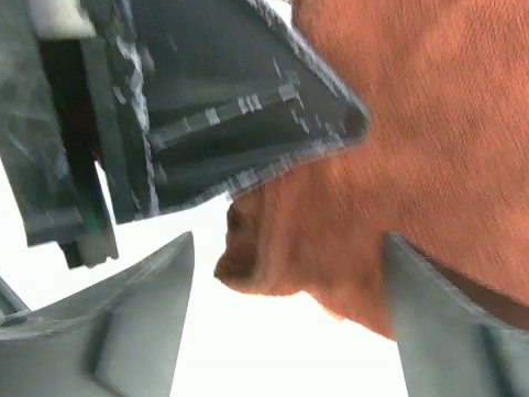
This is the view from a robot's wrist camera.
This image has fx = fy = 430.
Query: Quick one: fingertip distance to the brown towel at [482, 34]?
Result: 9.2cm in a straight line.
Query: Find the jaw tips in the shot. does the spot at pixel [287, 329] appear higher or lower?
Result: The spot at pixel [287, 329] is lower in the shot.
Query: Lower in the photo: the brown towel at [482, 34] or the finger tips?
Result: In the photo, the finger tips appear lower than the brown towel at [482, 34].
